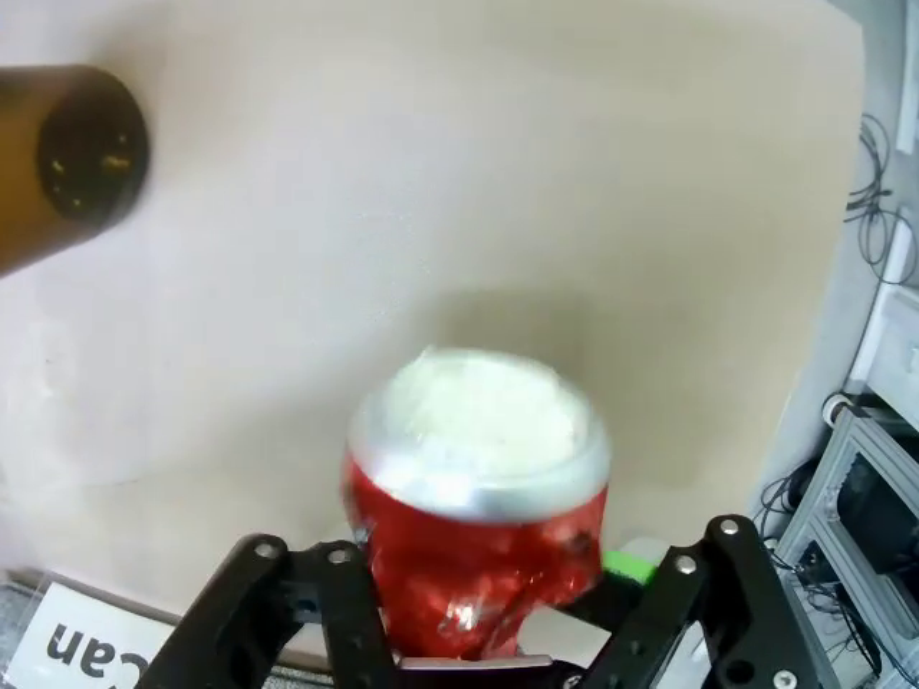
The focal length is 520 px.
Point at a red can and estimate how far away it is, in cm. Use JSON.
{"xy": [477, 472], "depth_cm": 10.5}
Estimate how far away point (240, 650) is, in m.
0.08
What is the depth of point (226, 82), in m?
0.12
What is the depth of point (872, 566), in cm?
88.1
